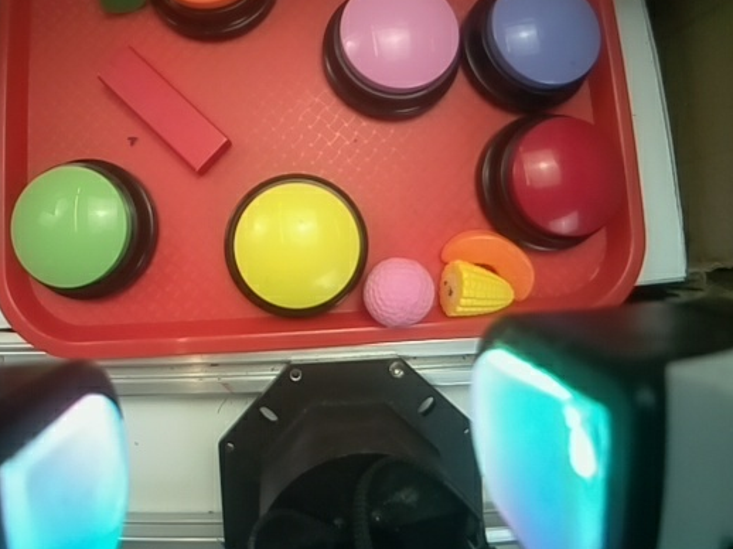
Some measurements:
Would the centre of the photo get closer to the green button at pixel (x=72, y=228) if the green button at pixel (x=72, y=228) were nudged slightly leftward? No
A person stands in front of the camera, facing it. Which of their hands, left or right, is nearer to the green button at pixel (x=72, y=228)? Right
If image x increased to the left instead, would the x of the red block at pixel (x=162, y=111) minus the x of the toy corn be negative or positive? Positive
